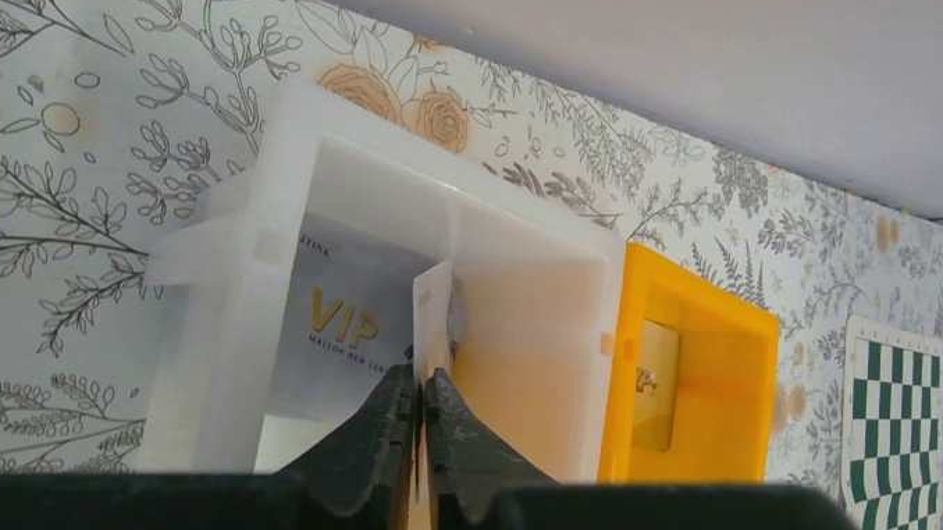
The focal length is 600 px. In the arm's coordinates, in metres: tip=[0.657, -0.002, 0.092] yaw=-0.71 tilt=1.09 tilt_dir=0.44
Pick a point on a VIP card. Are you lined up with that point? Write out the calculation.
VIP card: at (341, 328)
Where the gripper would land, going straight down: (323, 372)
Offset right in the image ~ 0.005 m
Offset up in the image ~ 0.014 m
Image right, in the arm's axes = (cos(yaw), sin(yaw)) = (cos(-0.71), sin(-0.71)) = (0.758, -0.652)
Image up, in the arm's axes = (-sin(yaw), cos(yaw)) = (0.652, 0.758)
Move = offset right * image right + offset up * image up = 0.005 * (0.758, -0.652) + 0.014 * (0.652, 0.758) = (0.013, 0.007) m
Goal = tip + move = (0.657, -0.002) + (0.013, 0.007) = (0.670, 0.005) m
Length of the move = sqrt(0.013**2 + 0.007**2) = 0.015 m
Lined up (within 0.02 m)? 0.015 < 0.02, so yes
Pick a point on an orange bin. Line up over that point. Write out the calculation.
Orange bin: at (629, 383)
Where the gripper would land, going straight down: (323, 372)
Offset right in the image ~ 0.074 m
Offset up in the image ~ -0.003 m
Image right, in the arm's axes = (cos(yaw), sin(yaw)) = (cos(-0.71), sin(-0.71)) = (0.758, -0.652)
Image up, in the arm's axes = (-sin(yaw), cos(yaw)) = (0.652, 0.758)
Move = offset right * image right + offset up * image up = 0.074 * (0.758, -0.652) + (-0.003) * (0.652, 0.758) = (0.054, -0.051) m
Goal = tip + move = (0.657, -0.002) + (0.054, -0.051) = (0.711, -0.053) m
Length of the move = sqrt(0.054**2 + (-0.051)**2) = 0.074 m
Lined up before moving (within 0.02 m)? 0.074 >= 0.02, so no
